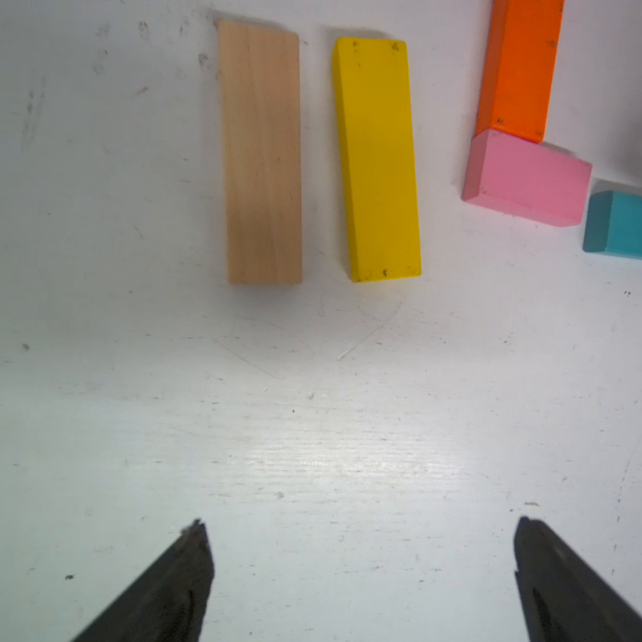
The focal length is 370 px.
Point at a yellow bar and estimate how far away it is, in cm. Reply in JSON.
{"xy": [376, 159], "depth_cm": 15.5}
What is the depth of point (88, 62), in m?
0.134
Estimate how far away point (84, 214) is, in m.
0.139
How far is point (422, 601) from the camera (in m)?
0.202
